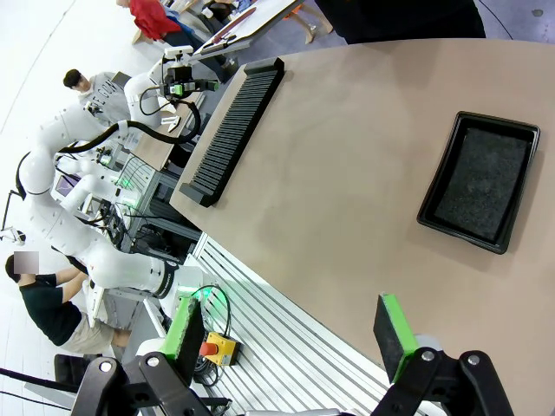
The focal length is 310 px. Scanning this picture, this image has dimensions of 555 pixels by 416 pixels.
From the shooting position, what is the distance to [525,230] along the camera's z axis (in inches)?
12.37

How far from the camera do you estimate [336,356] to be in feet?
2.000

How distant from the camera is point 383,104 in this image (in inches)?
22.07

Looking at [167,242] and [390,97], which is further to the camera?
[167,242]

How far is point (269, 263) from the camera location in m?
0.629

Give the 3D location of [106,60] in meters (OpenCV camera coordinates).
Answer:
(-2.367, -2.116, 3.494)

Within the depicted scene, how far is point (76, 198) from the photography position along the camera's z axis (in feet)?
5.485

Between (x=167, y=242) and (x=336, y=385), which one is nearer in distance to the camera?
(x=336, y=385)

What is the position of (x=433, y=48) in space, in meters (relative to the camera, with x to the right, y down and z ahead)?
(0.310, -0.331, 0.511)

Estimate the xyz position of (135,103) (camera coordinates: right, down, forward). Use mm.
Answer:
(-415, -322, 810)

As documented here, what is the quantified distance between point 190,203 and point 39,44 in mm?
4168

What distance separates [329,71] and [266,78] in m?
0.235

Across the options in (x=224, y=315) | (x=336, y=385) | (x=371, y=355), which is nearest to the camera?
(x=371, y=355)

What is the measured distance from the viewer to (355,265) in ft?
1.597

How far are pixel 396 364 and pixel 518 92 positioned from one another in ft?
1.613

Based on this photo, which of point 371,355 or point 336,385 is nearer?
point 371,355

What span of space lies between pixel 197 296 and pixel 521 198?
923mm

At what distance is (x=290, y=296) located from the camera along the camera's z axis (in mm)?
559

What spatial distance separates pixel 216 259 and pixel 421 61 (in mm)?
849

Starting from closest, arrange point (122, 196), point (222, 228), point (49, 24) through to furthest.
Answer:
1. point (222, 228)
2. point (122, 196)
3. point (49, 24)

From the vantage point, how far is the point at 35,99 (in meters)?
3.052

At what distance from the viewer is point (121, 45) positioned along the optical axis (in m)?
3.566

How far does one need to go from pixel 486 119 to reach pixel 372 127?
22.9 cm
